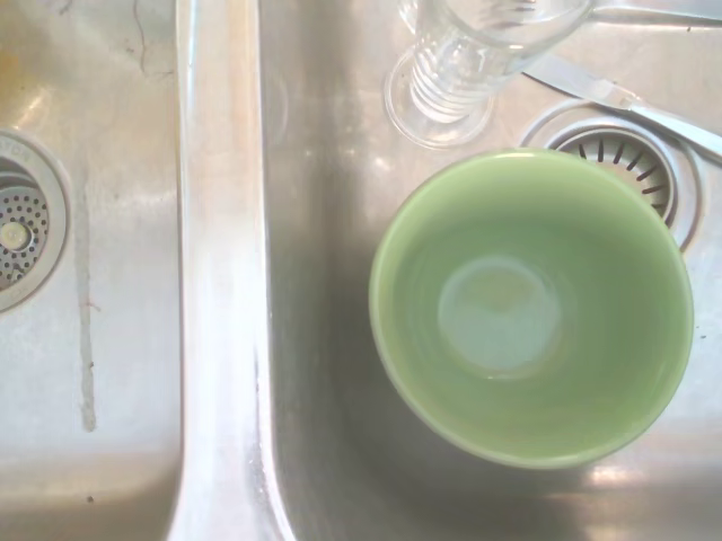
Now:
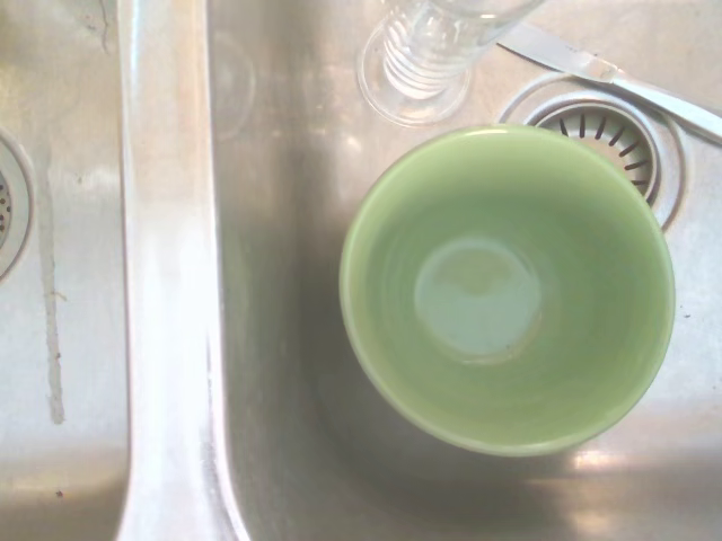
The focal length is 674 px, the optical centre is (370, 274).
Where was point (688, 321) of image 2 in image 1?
[704, 342]
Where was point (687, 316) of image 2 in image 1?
[703, 336]
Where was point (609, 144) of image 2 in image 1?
[627, 169]
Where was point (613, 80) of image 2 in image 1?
[631, 107]
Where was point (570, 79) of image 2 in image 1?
[589, 106]
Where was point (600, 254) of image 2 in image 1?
[620, 274]
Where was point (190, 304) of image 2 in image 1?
[240, 313]
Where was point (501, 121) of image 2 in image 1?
[523, 144]
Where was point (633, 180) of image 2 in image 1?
[652, 204]
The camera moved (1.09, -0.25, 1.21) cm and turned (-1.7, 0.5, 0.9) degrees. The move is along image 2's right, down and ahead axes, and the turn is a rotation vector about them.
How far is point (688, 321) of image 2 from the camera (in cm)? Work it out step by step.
Same point in image 1: (704, 342)
Lens distortion: small
With the camera's turn undone = (704, 342) rotated by (1.7, -0.5, -0.9) degrees = (697, 316)
Disparity in x = 697 - 688 = 9 px, too small to triangulate
Estimated depth: about 38.2 cm
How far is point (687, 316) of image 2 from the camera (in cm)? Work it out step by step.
Same point in image 1: (703, 336)
Lens distortion: small
With the camera's turn undone = (703, 336) rotated by (1.7, -0.5, -0.9) degrees = (696, 311)
Disparity in x = 696 - 687 = 9 px, too small to triangulate
Estimated depth: about 38.3 cm
